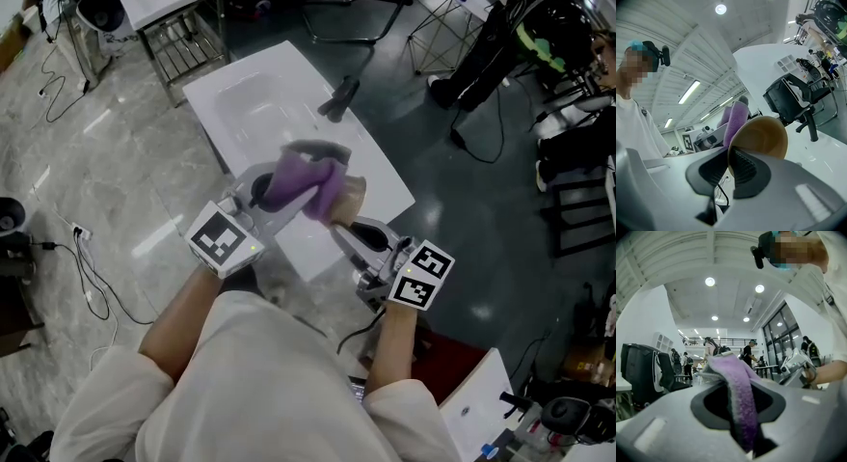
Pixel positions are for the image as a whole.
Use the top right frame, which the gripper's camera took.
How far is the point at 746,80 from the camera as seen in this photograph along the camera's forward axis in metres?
1.912

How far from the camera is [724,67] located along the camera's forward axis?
2204 mm

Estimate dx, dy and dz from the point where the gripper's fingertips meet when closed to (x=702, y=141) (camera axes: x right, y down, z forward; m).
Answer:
(-0.070, 0.021, 0.062)

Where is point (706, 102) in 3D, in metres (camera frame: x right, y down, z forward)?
(-1.573, -0.791, 4.025)

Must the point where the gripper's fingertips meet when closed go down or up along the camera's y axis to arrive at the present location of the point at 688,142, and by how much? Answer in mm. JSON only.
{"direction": "down", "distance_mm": 29}

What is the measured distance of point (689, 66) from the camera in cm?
145.6

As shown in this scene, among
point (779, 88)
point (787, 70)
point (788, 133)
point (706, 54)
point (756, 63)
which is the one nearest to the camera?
point (788, 133)

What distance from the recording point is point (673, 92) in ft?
6.256

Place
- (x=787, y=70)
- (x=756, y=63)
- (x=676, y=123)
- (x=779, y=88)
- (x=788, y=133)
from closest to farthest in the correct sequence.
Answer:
(x=788, y=133) → (x=779, y=88) → (x=787, y=70) → (x=756, y=63) → (x=676, y=123)

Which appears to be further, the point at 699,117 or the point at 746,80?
the point at 699,117

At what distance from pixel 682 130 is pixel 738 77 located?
5380 millimetres

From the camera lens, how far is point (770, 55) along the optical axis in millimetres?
2110

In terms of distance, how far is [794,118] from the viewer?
110.1cm

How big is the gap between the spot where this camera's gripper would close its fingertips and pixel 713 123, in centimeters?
525.8

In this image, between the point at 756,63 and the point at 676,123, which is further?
the point at 676,123

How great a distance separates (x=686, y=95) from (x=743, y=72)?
2.063m

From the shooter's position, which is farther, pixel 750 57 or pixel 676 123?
pixel 676 123

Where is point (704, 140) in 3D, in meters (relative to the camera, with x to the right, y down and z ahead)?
(-0.070, 0.066, 0.168)

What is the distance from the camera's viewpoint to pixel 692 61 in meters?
1.369

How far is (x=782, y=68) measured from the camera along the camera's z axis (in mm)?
1892

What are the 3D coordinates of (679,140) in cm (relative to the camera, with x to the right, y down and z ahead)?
(-377.4, 180.7, 411.3)

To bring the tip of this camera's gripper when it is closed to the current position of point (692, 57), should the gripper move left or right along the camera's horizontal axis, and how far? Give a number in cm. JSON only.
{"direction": "left", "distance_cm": 98.0}

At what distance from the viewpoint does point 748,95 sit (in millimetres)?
4732

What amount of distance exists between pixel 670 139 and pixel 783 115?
20.383 ft

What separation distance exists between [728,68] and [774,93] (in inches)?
80.96

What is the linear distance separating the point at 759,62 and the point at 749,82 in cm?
147.5

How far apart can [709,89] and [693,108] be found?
66.64 inches
